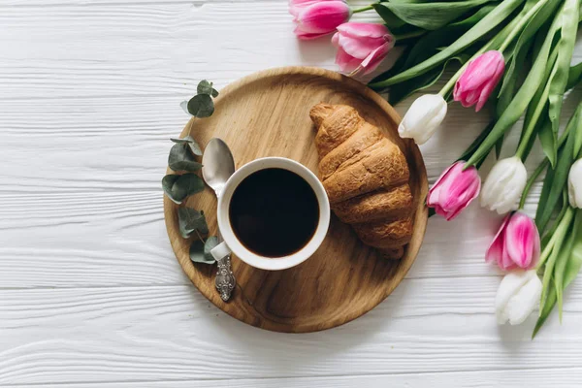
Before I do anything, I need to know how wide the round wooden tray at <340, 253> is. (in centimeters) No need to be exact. 23cm
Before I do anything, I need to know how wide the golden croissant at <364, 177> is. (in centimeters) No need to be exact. 7cm
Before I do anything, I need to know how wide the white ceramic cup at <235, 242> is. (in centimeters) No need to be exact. 9cm
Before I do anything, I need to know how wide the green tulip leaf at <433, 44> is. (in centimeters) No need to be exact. 4cm
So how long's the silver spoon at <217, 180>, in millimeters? 142mm
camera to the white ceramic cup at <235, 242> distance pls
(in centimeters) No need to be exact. 63cm
